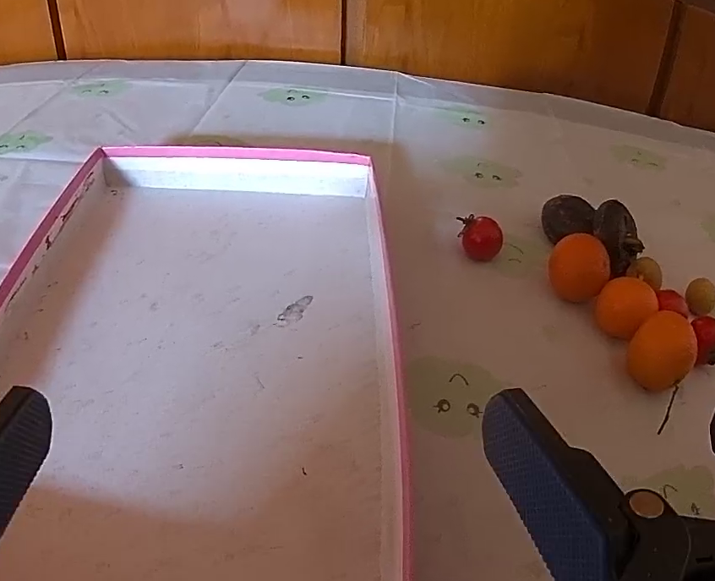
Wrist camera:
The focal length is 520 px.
> Estimate depth: the tray at pixel [384, 324]. Report lengths in cm.
24.3 cm
> Is the spot at [199, 12] or is the spot at [673, 401] the farther one from the camera?
the spot at [199, 12]
> How far is the spot at [156, 299] to the tray at pixel [384, 324] in cm?
11.7 cm
> Compared to the spot at [407, 550], how much farther from the lens is the spot at [587, 416] in cm?
7.9 cm
> Which of the spot at [207, 158] and the spot at [156, 299] is at the front, depth-wise?
the spot at [156, 299]
> depth of the spot at [711, 275]
Report lengths in cm.
32.9 cm
